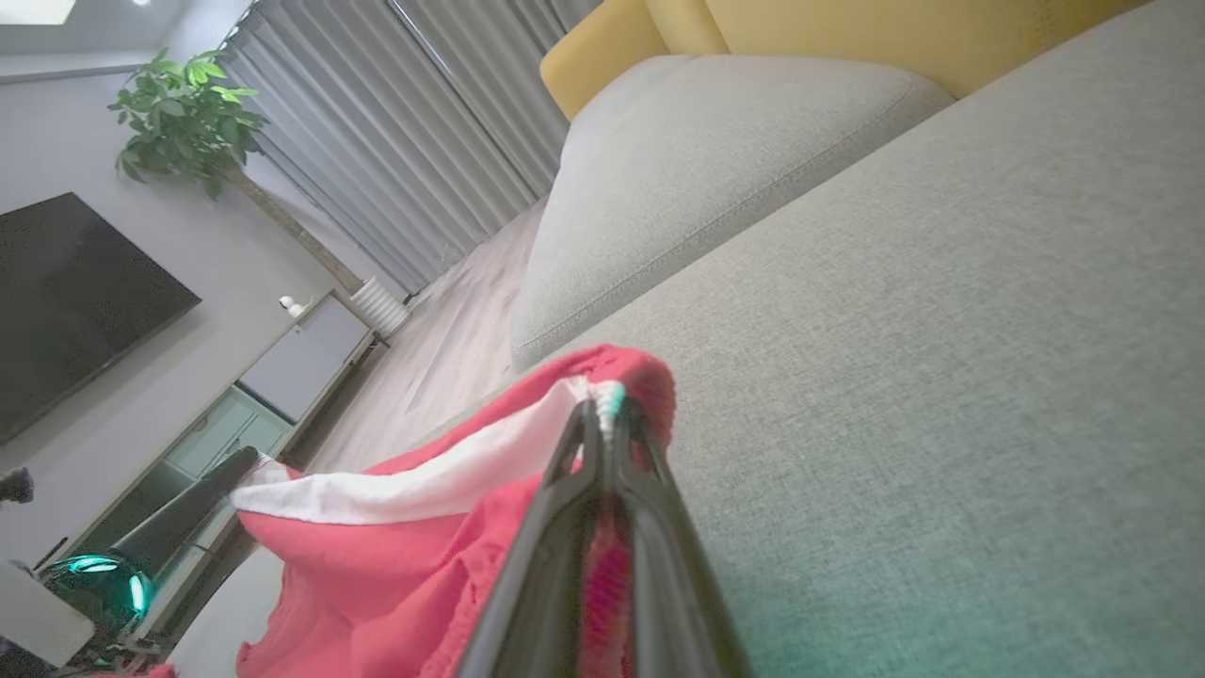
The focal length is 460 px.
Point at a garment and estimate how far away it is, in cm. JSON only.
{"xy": [394, 556], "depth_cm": 17.5}
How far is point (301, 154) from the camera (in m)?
3.356
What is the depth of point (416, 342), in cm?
262.3
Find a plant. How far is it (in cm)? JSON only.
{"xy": [187, 114], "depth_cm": 240.2}
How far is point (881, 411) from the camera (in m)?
0.153
